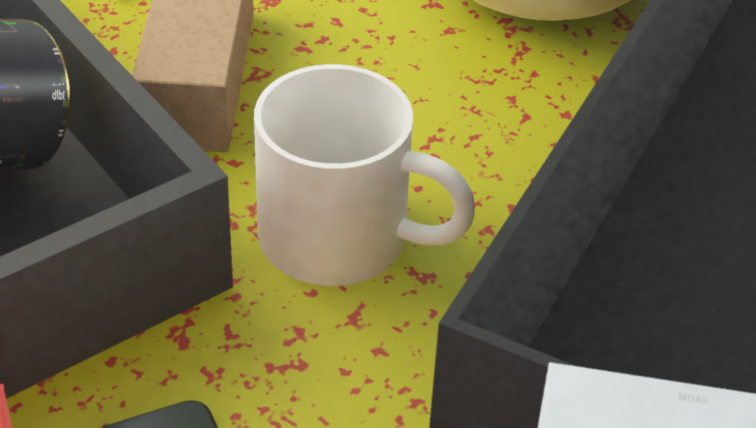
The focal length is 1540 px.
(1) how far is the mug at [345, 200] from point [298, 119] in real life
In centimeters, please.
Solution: Roughly 7.2 cm
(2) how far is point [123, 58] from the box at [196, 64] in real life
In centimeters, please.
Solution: Roughly 9.2 cm
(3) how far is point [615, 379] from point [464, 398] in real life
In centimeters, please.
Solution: Roughly 10.4 cm
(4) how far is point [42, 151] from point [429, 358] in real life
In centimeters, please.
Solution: Roughly 21.1 cm
